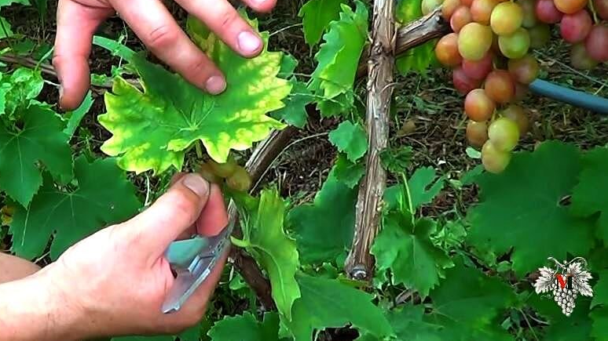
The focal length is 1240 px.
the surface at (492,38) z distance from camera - 0.819 meters
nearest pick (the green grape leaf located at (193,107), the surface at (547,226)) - The green grape leaf located at (193,107)
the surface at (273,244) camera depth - 0.821 meters
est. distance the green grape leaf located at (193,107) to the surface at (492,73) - 0.205 meters
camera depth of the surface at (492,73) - 0.844 meters
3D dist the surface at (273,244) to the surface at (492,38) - 0.199 meters
